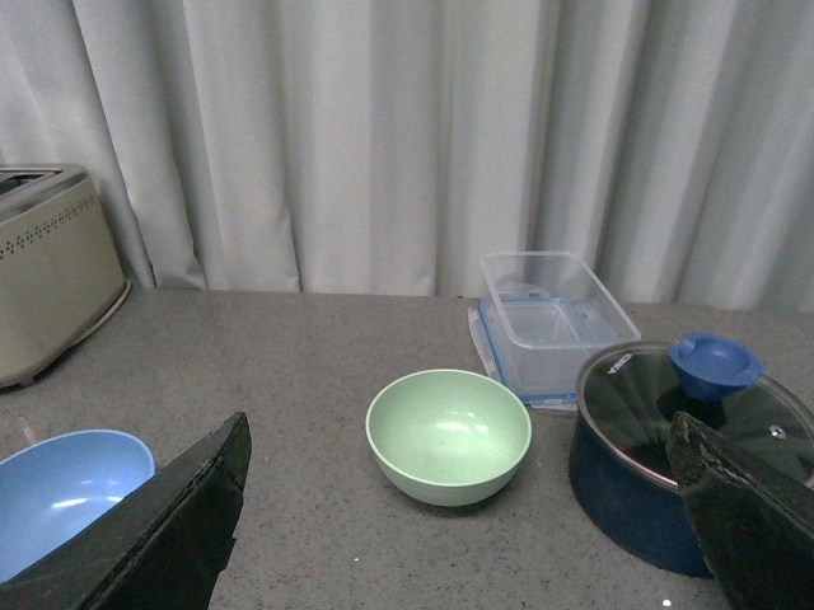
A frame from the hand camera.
Input: Does the green bowl at (448, 431) measure less than 27 cm from side to side? Format: JSON
Output: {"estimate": true}
Input: What is the Euclidean distance between the pot at (634, 458) and the green bowl at (448, 431), in cm? Format: JSON
Output: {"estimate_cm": 17.3}
Input: Work out how far the pot is from the camera's viewpoint. I need it in cm. Format: JSON
Output: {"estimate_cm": 32.8}
Input: Quick one: depth of the blue bowl at (64, 482), in cm? Format: JSON
Output: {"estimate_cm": 39.7}
Input: Tell me how far into the scene the green bowl at (448, 431) sits, measured from the camera. I need it in cm. Format: JSON
Output: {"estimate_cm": 46.1}
